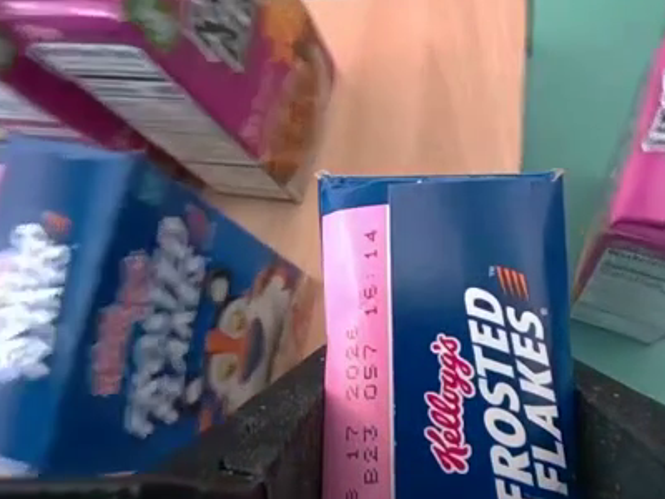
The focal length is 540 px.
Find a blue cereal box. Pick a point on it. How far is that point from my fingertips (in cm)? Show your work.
Where the fingertips would meet: at (438, 367), depth ≈ 11.0 cm
Blue cereal box: at (453, 486), depth ≈ 7.5 cm
Forward = object depth − fingertip depth = 7.5 − 11.0 = -3.5 cm
Right of the fingertips ≈ -0.1 cm
Down from the fingertips ≈ 1.1 cm
Straight-line distance = √(forward² + right² + down²) = √((-3.5)² + (-0.1)² + 1.1²) = 3.7 cm
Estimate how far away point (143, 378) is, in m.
0.127
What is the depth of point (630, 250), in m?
0.141
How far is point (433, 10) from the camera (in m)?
0.251
